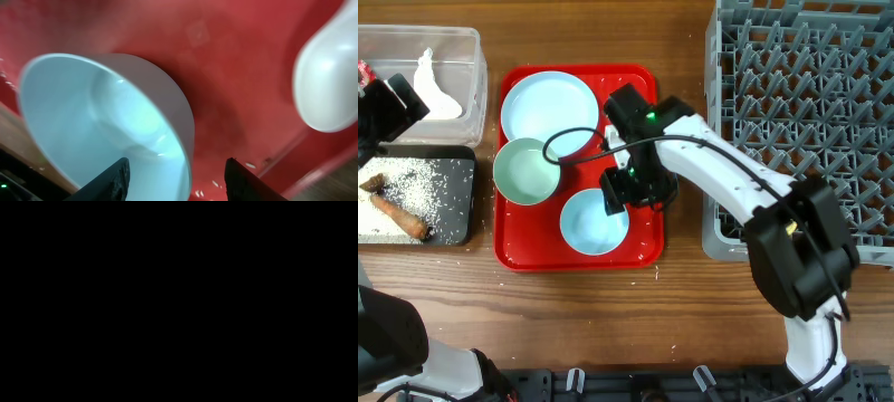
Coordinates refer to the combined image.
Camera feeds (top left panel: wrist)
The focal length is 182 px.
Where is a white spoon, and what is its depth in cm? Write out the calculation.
Location: (327, 84)
Opposite edges: (325, 25), (325, 132)
Apparent span = 132 - 25 = 107 px
Real span: about 5.2 cm
Distance from the camera = focal length * real span / apparent span = 182 * 5.2 / 107 = 8.8 cm
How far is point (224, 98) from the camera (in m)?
0.12
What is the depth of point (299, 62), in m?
0.09
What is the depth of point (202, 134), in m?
0.14
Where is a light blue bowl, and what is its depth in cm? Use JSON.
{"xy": [107, 122], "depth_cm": 16.0}
